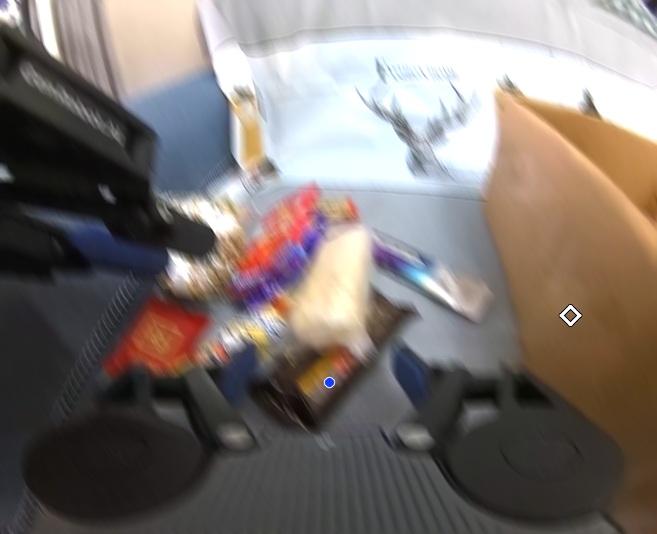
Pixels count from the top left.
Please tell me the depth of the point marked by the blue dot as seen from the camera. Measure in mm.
166
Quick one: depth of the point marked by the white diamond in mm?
120
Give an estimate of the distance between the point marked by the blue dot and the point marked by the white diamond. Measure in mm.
138
